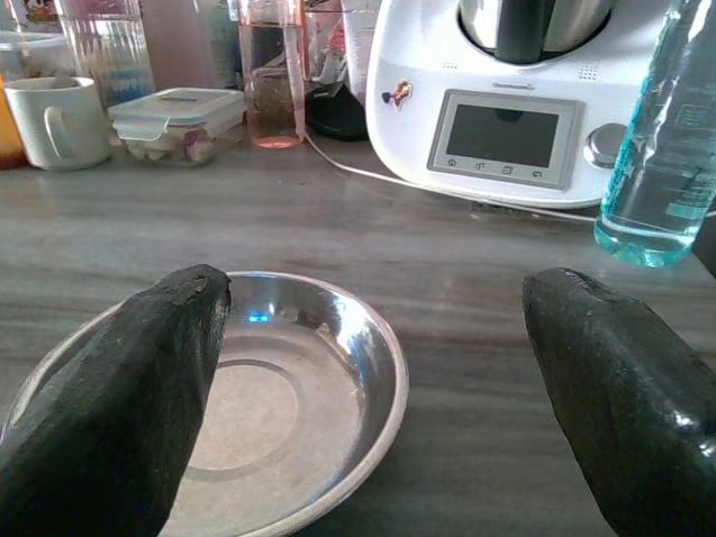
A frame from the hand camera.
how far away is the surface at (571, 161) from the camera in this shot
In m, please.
0.381 m

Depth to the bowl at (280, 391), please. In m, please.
0.215 m

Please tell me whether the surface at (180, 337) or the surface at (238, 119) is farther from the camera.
The surface at (238, 119)

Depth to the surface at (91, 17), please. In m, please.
0.530 m

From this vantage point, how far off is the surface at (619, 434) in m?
0.065 m

